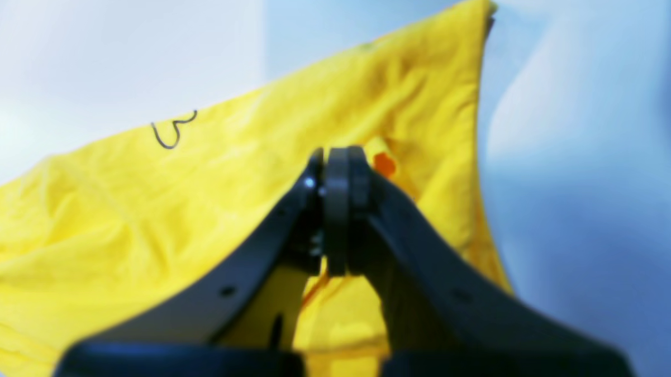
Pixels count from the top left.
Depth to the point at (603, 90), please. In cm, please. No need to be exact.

15

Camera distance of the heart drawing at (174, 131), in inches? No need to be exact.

10

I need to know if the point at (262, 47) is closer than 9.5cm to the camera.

nope

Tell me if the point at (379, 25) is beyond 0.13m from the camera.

yep

